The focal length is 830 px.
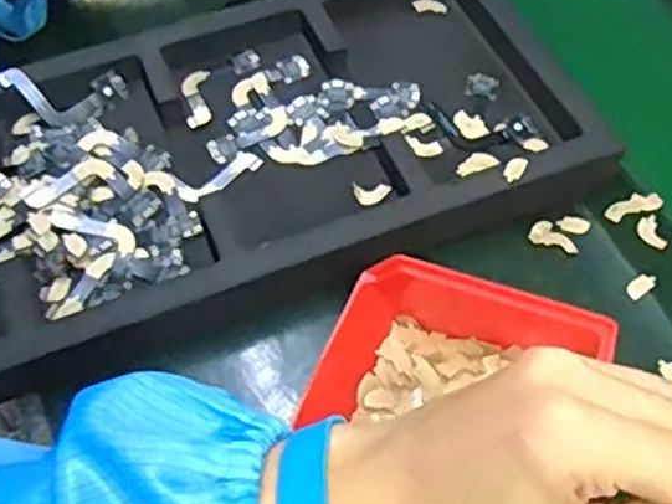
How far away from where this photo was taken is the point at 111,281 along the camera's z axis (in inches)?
18.95

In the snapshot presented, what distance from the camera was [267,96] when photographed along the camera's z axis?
56.5 cm

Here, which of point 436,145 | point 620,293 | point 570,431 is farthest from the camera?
point 436,145

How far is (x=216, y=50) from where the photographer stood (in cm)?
58.3

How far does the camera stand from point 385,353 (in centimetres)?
44.7

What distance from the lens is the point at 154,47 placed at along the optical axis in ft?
1.887

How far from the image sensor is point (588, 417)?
0.743ft

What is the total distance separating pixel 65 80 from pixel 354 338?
0.903ft

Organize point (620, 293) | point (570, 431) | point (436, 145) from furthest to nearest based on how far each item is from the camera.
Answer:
point (436, 145), point (620, 293), point (570, 431)

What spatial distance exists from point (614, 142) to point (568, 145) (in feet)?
0.091

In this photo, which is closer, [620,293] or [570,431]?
[570,431]

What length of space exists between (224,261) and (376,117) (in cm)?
15.5

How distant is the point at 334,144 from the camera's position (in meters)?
0.538

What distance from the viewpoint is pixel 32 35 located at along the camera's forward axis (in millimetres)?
626

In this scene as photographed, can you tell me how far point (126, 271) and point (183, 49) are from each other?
0.582 feet

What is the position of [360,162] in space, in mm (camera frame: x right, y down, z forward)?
(16, -57, 528)

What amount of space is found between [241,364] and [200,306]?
62mm

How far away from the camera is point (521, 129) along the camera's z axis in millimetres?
535

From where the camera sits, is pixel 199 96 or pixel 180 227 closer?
pixel 180 227

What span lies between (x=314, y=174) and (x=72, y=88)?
17.4 centimetres

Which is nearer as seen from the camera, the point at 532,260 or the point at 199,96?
the point at 532,260

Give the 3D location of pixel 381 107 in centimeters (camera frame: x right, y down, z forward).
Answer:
(3.1, -9.6, 55.0)

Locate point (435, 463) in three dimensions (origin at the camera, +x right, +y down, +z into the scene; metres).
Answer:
(0.031, 0.066, 0.256)
